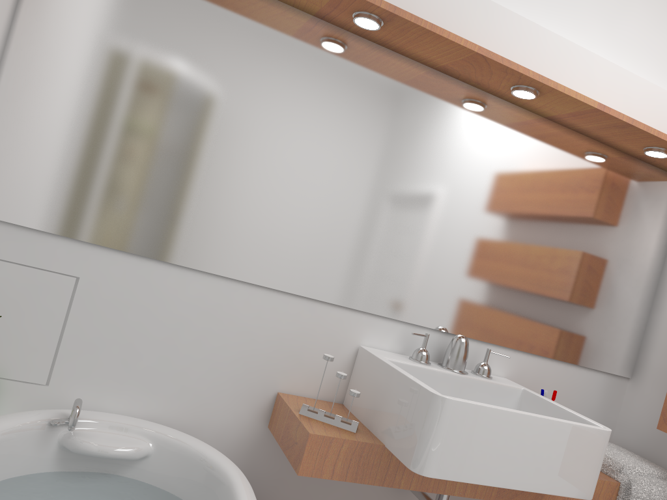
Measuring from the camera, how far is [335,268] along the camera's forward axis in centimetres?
197

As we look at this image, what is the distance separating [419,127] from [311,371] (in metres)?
0.93

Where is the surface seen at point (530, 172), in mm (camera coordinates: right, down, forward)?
(751, -297, 2203)

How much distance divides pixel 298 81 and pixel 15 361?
3.92 ft

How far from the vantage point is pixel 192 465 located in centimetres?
164

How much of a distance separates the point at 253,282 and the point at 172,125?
547 mm

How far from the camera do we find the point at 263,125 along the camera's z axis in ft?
6.03

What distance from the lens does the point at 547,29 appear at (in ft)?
6.61

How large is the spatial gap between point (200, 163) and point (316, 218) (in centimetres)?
41

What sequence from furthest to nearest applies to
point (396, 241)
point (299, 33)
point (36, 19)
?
1. point (396, 241)
2. point (299, 33)
3. point (36, 19)

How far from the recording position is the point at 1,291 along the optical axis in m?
1.64

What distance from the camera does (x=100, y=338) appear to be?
1739mm

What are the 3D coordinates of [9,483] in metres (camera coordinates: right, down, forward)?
(-0.81, 0.59, 1.45)

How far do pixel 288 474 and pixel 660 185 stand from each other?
1.91 metres

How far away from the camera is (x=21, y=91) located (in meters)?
1.60

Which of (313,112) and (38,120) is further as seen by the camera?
(313,112)

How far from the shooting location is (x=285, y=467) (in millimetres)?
1981

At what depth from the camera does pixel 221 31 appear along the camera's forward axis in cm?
177

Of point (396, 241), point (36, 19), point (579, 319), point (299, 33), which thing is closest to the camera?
point (36, 19)

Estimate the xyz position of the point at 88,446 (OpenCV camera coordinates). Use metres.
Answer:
(-0.66, 0.53, 1.56)

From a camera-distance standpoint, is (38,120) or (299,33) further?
(299,33)

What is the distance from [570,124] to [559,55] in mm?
280

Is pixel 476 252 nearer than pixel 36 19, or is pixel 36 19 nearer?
pixel 36 19
